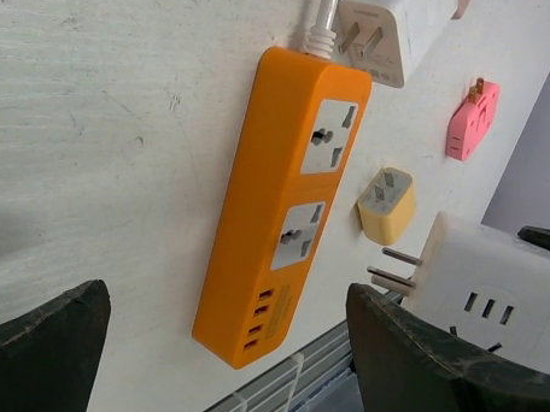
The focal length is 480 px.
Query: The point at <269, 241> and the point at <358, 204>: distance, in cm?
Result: 15.0
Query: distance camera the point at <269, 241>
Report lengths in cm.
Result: 21.5
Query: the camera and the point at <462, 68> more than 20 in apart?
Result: nope
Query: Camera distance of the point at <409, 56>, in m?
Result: 0.248
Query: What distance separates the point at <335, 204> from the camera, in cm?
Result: 32.8
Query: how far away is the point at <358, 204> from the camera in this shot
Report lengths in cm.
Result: 35.0
